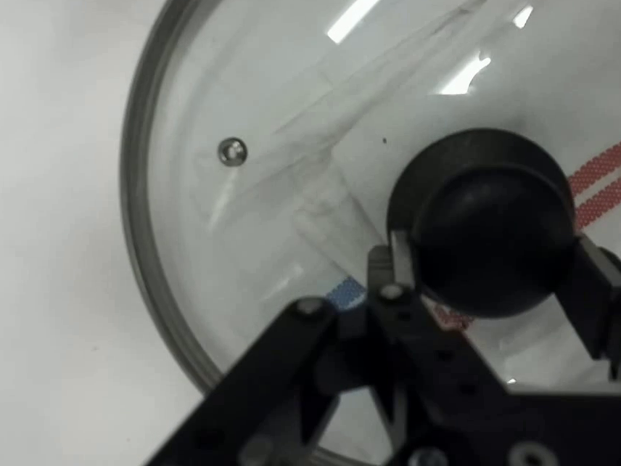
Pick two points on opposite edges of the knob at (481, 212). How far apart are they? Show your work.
True size ≈ 6.2 cm
Edge pixels: (441, 139), (532, 306)
Apparent size = √((532 − 441)² + (306 − 139)²) = 190 px
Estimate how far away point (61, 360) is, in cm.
23.3
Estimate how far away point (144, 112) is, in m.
0.20
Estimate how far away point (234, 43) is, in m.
0.21
